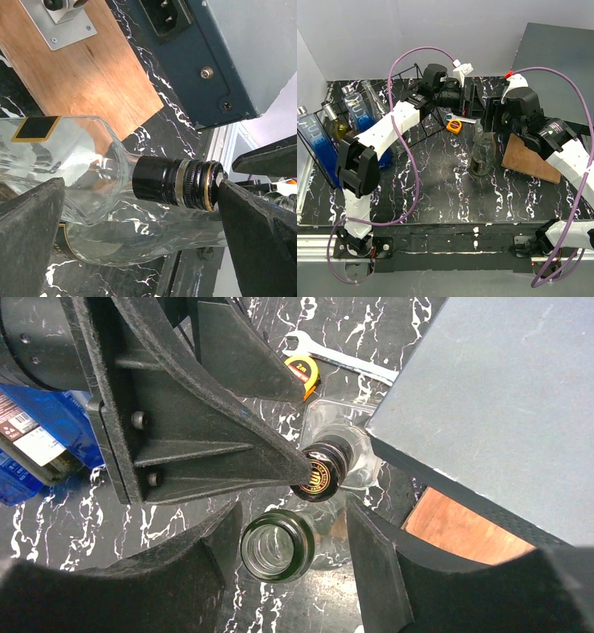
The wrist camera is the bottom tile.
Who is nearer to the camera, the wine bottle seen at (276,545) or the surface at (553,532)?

The surface at (553,532).

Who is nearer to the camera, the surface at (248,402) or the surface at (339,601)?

The surface at (339,601).

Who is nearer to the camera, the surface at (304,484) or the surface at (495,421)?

The surface at (495,421).

